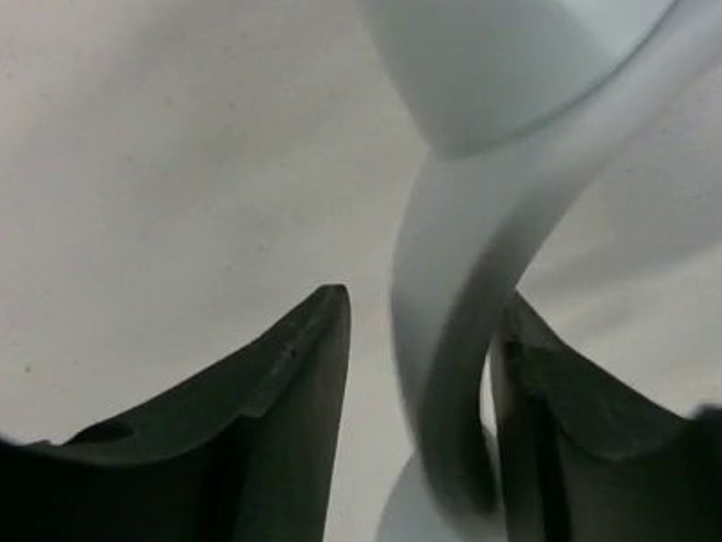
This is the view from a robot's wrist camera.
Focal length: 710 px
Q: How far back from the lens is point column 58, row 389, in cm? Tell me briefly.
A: 36.8 cm from the camera.
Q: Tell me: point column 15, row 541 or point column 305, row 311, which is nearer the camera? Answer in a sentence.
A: It's point column 15, row 541.
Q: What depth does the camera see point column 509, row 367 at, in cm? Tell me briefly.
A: About 10.2 cm.
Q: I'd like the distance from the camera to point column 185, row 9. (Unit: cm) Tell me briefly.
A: Approximately 26.7 cm.
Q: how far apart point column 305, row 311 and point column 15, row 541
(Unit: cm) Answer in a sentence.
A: My estimate is 8.5 cm.
